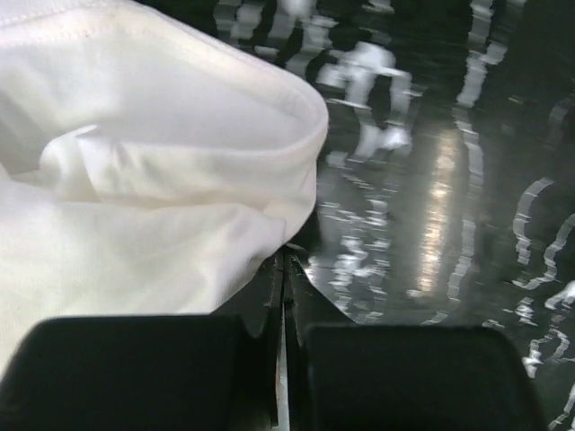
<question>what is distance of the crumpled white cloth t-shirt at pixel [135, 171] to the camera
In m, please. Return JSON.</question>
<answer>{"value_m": 0.127}</answer>
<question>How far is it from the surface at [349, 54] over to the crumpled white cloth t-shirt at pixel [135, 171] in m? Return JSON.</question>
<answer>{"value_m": 0.089}</answer>
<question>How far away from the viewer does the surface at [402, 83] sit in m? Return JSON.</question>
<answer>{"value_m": 0.131}</answer>
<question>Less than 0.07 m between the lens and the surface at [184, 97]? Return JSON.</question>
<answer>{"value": false}</answer>
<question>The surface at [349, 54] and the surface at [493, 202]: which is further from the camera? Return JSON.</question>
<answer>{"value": "surface at [493, 202]"}</answer>
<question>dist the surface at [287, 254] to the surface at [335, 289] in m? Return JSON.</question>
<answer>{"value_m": 0.030}</answer>
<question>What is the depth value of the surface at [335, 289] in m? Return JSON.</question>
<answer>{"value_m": 0.160}</answer>
